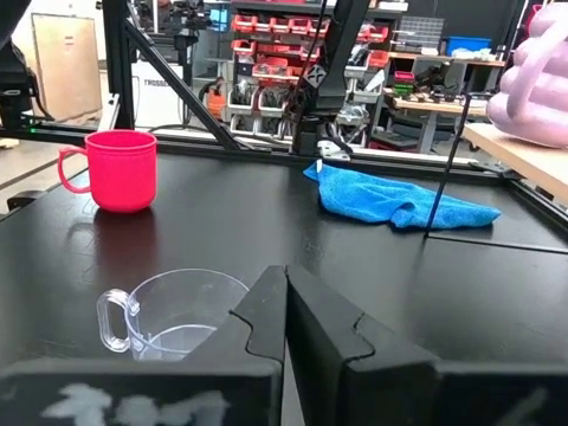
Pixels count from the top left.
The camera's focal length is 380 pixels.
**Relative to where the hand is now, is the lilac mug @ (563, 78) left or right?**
Right

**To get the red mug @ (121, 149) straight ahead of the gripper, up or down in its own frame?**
Down

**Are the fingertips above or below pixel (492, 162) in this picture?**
Below

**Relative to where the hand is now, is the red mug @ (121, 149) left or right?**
Left

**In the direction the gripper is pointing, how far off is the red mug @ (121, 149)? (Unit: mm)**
350mm

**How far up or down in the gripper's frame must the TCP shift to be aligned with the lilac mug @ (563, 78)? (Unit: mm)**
51mm up

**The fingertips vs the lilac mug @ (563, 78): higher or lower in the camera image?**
Lower

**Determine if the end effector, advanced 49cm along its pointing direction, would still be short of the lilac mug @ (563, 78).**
No

